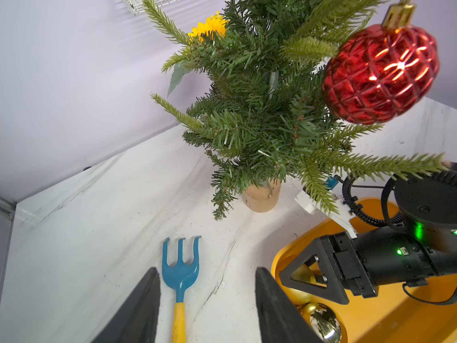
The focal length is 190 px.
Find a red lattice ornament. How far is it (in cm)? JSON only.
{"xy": [383, 70], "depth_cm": 11.2}
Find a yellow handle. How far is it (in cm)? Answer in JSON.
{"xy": [179, 326], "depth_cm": 29.5}
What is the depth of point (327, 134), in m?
0.204
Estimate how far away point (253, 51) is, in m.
0.180
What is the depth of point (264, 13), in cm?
19.0
